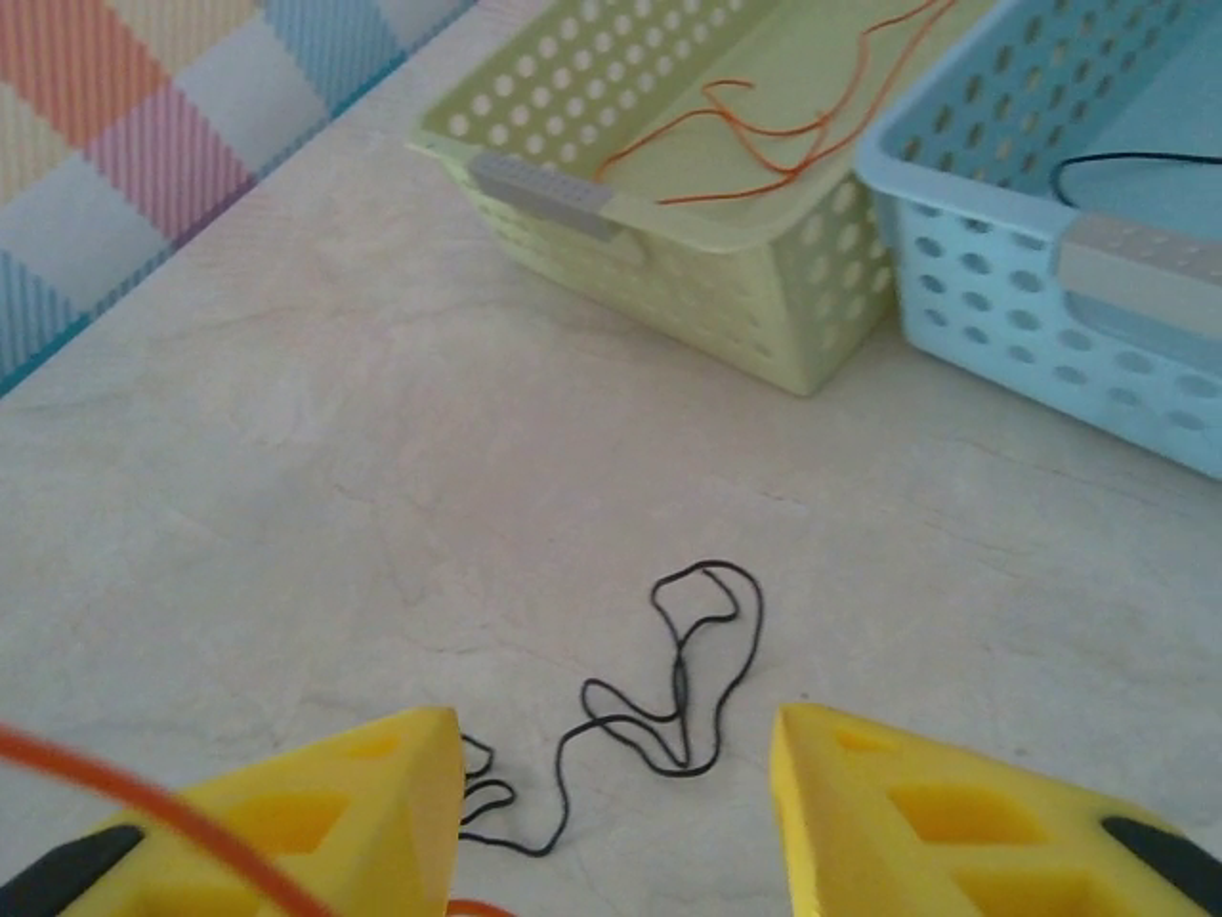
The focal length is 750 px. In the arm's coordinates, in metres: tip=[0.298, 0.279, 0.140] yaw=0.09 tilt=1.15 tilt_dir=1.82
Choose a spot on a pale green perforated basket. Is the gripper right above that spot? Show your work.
Pale green perforated basket: at (774, 281)
Spot straight below the gripper: (781, 896)
Error right in the picture ≈ 0.030 m
Error up in the picture ≈ 0.145 m
Picture right, in the arm's axes = (cos(yaw), sin(yaw)) = (cos(0.09), sin(0.09)) = (0.996, 0.090)
Picture up, in the arm's axes = (-sin(yaw), cos(yaw)) = (-0.090, 0.996)
Move = error right × picture right + error up × picture up = 0.030 × (0.996, 0.090) + 0.145 × (-0.090, 0.996) = (0.017, 0.147) m
Target = tip + move = (0.298, 0.279) + (0.017, 0.147) = (0.315, 0.426) m
Length of the move = √(0.017² + 0.147²) = 0.148 m
Lined up (within 0.02 m)? 0.148 ≥ 0.02, so no
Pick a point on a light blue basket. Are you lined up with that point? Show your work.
Light blue basket: at (1054, 272)
Spot straight below the gripper: (781, 896)
Error right in the picture ≈ 0.091 m
Error up in the picture ≈ 0.110 m
Picture right, in the arm's axes = (cos(yaw), sin(yaw)) = (cos(0.09), sin(0.09)) = (0.996, 0.090)
Picture up, in the arm's axes = (-sin(yaw), cos(yaw)) = (-0.090, 0.996)
Move = error right × picture right + error up × picture up = 0.091 × (0.996, 0.090) + 0.110 × (-0.090, 0.996) = (0.081, 0.118) m
Target = tip + move = (0.298, 0.279) + (0.081, 0.118) = (0.379, 0.397) m
Length of the move = √(0.081² + 0.118²) = 0.143 m
Lined up (within 0.02 m)? 0.143 ≥ 0.02, so no
